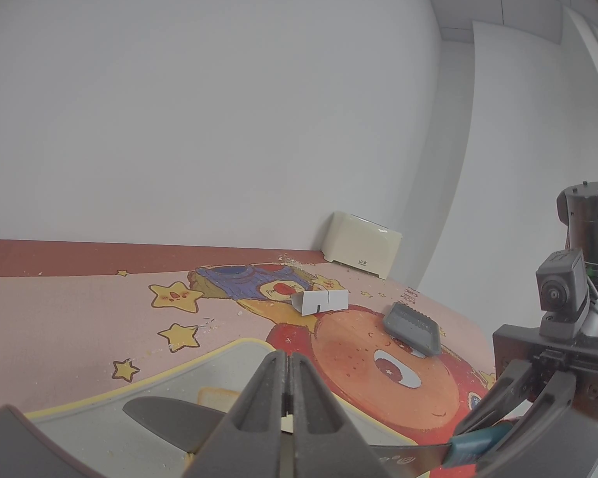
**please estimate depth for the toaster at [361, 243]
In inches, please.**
Roughly 24.2 in.

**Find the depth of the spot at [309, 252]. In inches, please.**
25.0 in from the camera.

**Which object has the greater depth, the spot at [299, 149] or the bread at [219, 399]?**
Probably the spot at [299, 149].

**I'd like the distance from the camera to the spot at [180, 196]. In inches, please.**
Close to 12.2 in.

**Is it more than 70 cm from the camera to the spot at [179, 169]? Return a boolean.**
False

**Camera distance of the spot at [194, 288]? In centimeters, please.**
Somewhere near 23.1 cm.

